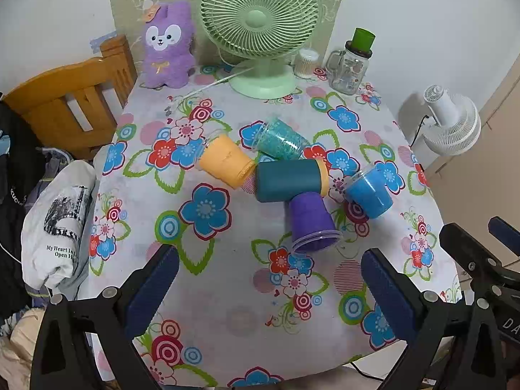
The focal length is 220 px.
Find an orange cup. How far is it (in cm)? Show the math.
Location: (225, 160)
Opposite edges: (214, 177), (240, 148)
Span in pixels = √((240 − 214)² + (177 − 148)²) = 39 px
Physical span ≈ 6.1 cm
Depth = focal length × physical span / span in pixels = 220 × 6.1 / 39 = 34.4 cm
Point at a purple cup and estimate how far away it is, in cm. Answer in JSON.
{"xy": [311, 222], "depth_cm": 28.3}
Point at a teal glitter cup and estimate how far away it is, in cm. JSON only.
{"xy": [283, 141], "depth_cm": 36.1}
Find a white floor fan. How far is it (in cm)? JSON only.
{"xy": [451, 124], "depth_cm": 59.9}
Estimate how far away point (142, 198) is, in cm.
33.5
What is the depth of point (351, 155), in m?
0.44
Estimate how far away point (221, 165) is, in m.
0.33
